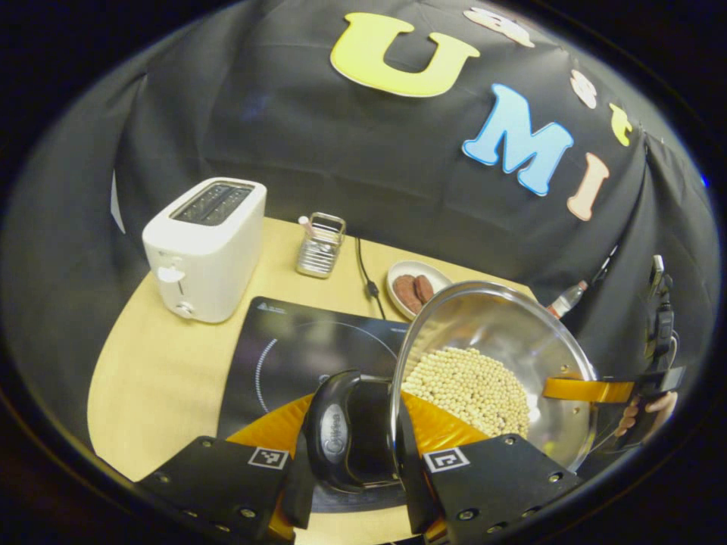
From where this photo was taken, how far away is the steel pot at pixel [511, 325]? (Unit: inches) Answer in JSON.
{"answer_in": 9.7}
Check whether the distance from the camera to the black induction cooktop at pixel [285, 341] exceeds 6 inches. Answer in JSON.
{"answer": true}
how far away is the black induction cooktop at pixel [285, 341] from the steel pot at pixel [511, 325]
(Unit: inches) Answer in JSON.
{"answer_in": 12.0}
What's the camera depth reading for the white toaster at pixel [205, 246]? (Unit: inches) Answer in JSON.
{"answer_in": 9.5}
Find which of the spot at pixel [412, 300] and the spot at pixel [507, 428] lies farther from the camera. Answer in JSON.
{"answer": "spot at pixel [412, 300]"}
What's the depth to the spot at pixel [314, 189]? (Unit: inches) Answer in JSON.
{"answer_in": 23.6}
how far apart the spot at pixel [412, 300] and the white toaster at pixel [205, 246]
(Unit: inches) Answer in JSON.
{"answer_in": 17.1}
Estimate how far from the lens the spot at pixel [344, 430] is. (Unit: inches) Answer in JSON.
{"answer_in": 3.6}
